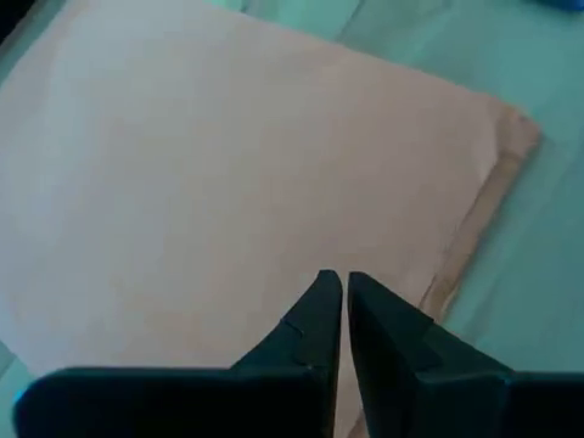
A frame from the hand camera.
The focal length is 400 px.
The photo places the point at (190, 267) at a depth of 8 inches.
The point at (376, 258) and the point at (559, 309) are 3 inches apart.
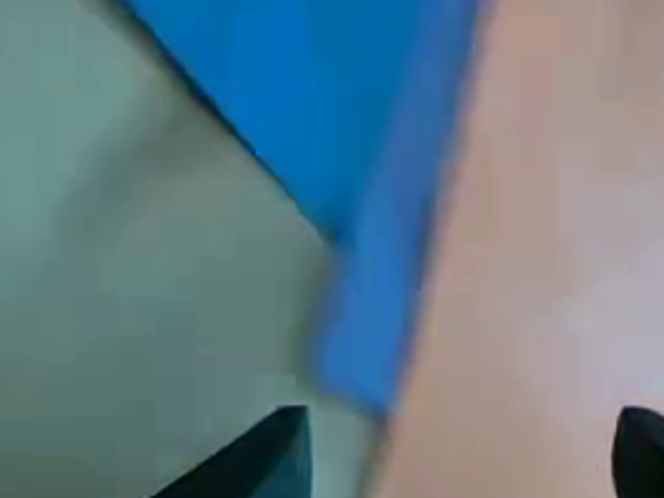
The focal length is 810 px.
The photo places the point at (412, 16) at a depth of 6 inches.
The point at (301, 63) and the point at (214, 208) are 1 inch apart.
